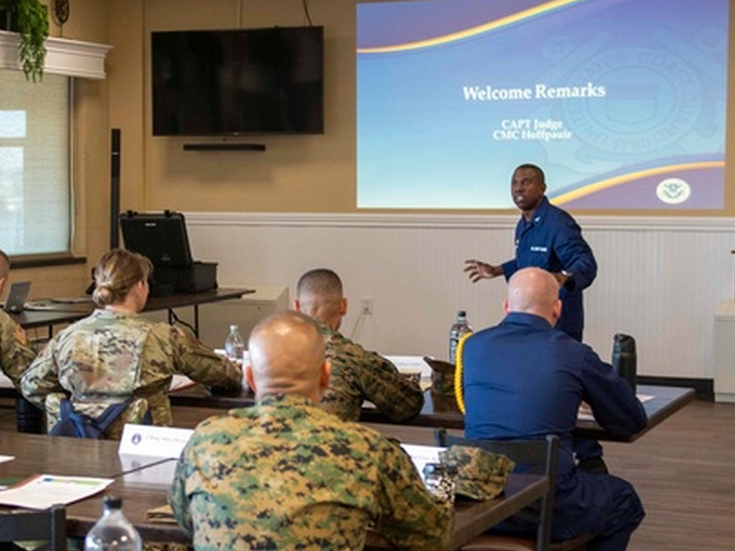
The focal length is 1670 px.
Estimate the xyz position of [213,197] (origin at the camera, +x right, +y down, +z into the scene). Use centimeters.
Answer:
(-129, -66, 1406)

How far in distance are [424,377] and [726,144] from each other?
6374 mm

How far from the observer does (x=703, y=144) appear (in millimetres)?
12478

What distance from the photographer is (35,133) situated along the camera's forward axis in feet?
43.7

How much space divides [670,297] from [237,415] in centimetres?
934

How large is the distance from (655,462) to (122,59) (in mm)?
6669

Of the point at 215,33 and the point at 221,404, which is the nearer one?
the point at 221,404

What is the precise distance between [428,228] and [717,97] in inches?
94.3

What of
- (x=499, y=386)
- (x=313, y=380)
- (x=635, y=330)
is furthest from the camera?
(x=635, y=330)

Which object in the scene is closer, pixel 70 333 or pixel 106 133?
pixel 70 333

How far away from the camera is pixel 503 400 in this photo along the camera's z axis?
18.0ft

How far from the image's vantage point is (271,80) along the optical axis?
13.5 metres

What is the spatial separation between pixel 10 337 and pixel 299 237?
745 cm

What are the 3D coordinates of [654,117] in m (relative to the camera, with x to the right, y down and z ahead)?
(2.10, -1.16, 12.58)

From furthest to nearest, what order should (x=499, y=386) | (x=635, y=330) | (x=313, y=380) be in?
(x=635, y=330) > (x=499, y=386) > (x=313, y=380)

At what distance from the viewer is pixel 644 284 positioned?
1256 centimetres

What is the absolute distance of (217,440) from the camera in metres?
3.42

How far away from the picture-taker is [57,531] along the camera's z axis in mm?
3671

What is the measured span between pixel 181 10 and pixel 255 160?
1406 mm

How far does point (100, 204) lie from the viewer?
46.6ft

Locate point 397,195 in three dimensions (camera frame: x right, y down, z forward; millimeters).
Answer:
(234, -634, 13404)

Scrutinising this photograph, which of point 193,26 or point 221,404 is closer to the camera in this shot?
point 221,404

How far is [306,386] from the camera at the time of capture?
3543mm
